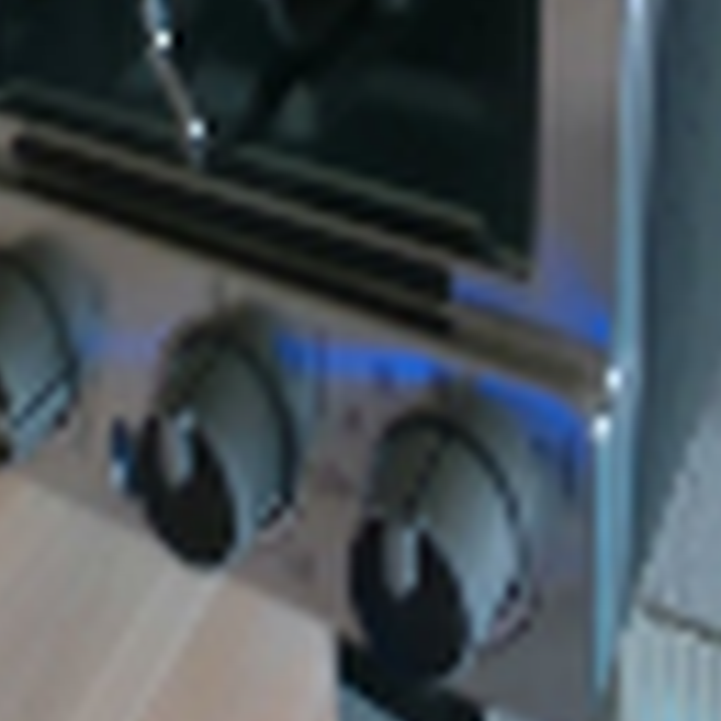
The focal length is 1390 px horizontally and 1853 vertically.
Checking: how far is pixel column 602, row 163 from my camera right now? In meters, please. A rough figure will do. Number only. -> 0.28
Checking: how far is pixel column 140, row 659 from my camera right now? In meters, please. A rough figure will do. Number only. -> 0.55
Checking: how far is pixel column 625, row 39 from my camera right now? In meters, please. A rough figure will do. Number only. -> 0.27
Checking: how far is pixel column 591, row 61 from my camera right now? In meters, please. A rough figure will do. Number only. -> 0.27
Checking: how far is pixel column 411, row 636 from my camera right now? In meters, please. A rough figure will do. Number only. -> 0.30
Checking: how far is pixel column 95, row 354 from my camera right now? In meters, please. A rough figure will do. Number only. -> 0.35
